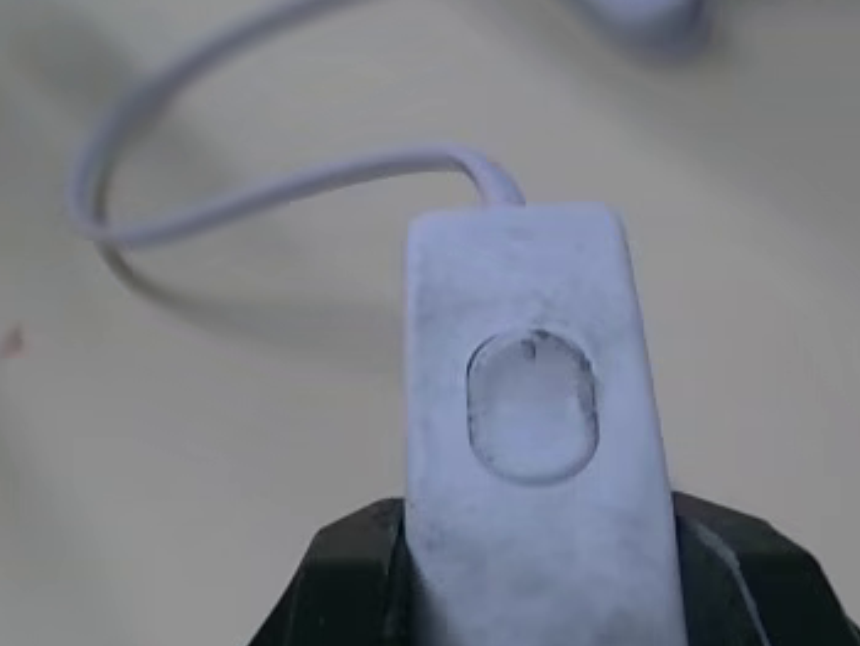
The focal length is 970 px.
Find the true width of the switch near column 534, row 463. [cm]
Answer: 1.2 centimeters
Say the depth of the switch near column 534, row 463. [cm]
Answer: 8.6 centimeters
